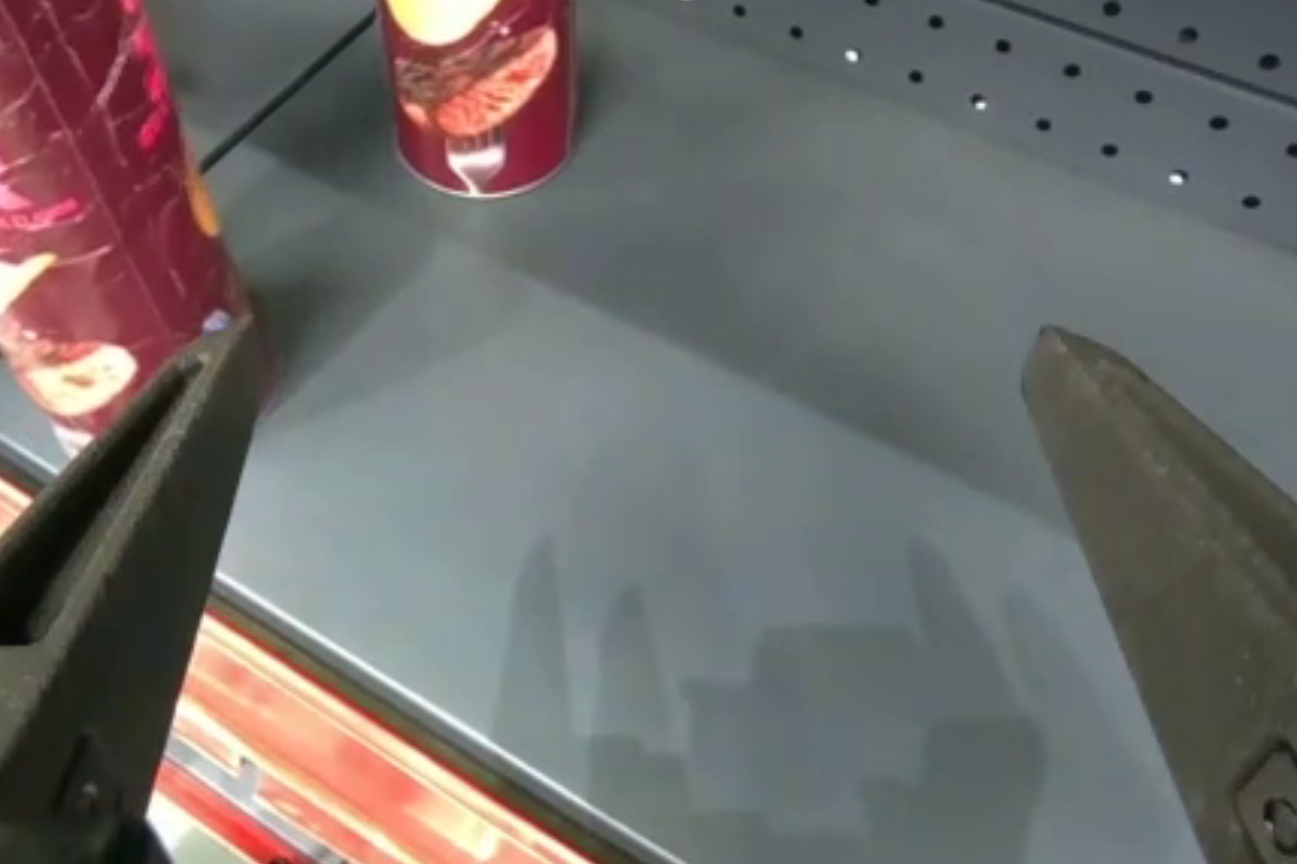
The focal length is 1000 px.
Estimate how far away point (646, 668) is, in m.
0.257
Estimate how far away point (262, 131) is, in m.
0.364
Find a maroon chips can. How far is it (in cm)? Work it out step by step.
Pixel: (477, 28)
Edge pixels: (379, 22), (573, 19)
Size in pixels = sqrt((573 - 379)^2 + (22 - 19)^2) = 194 px
Real size ≈ 5.9 cm
Distance from the camera = focal length * real size / size in pixels = 1000 * 5.9 / 194 = 30.4 cm
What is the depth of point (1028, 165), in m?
0.369
